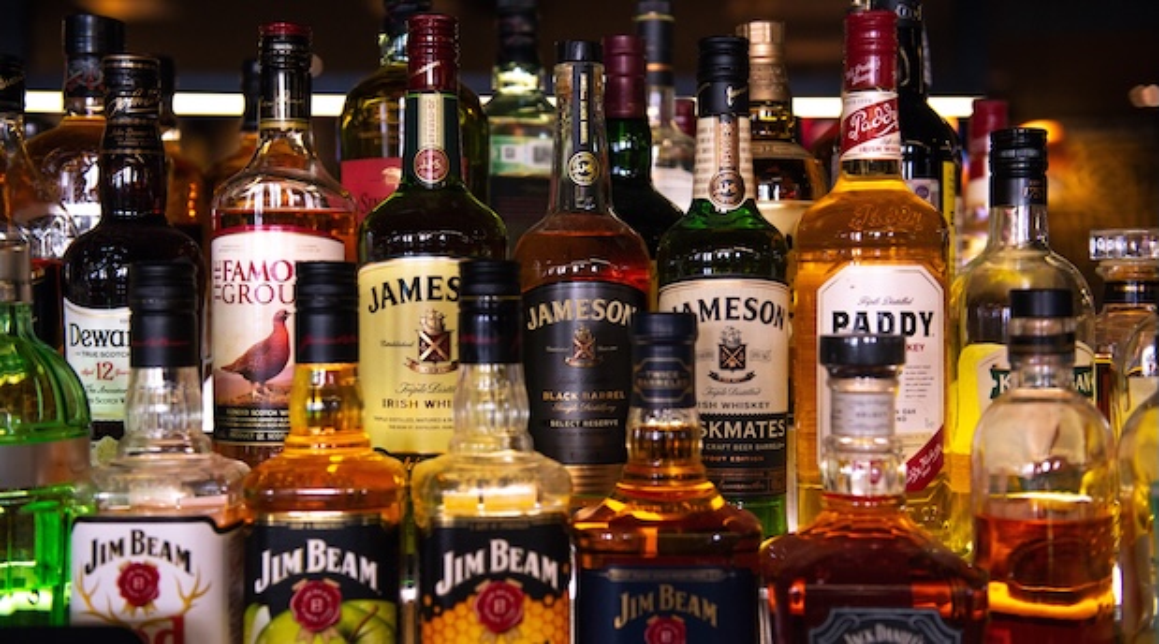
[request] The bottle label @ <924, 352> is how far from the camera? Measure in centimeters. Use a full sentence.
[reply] Along the camera's viewing axis, the bottle label @ <924, 352> is 122.4 cm out.
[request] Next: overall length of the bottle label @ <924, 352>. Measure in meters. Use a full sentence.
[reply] Physically, the bottle label @ <924, 352> is about 0.117 m in length.
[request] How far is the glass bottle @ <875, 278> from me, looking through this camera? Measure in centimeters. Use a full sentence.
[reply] From where the picture was taken, the glass bottle @ <875, 278> is about 121.5 cm away.
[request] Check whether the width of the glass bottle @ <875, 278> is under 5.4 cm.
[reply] No.
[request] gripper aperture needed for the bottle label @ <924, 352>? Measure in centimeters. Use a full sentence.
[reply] The physical width of the bottle label @ <924, 352> comes out to 7.0 cm.
